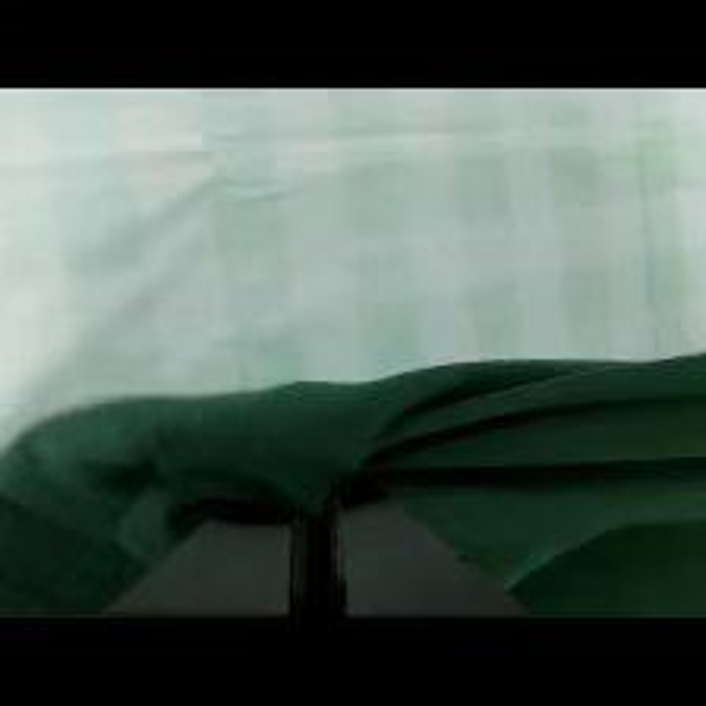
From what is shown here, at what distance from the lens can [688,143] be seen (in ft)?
1.748

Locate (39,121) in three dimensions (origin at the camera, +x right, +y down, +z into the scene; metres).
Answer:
(-0.136, -0.115, 0.356)

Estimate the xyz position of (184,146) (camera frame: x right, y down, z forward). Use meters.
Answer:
(-0.073, -0.111, 0.385)

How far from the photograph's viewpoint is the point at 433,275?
44.7 centimetres

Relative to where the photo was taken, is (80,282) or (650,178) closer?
(80,282)

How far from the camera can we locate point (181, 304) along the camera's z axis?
1.258 ft

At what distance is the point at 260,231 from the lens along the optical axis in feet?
1.317

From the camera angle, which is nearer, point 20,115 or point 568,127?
point 20,115

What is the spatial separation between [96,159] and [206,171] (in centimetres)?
5.5

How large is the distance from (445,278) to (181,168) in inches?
6.56

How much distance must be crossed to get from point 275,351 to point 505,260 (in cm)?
16.3

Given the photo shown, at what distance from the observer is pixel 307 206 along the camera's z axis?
0.413 m

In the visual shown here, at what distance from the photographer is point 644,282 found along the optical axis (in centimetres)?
52.0

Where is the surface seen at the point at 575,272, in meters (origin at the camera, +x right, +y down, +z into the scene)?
(0.161, -0.061, 0.494)

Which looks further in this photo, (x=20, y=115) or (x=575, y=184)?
(x=575, y=184)

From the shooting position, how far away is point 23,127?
35.4cm

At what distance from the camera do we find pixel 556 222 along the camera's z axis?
19.12 inches

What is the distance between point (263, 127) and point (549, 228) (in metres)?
0.198

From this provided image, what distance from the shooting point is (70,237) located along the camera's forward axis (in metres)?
0.362

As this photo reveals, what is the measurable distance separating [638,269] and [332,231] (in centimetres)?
23.1

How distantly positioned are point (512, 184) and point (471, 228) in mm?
42
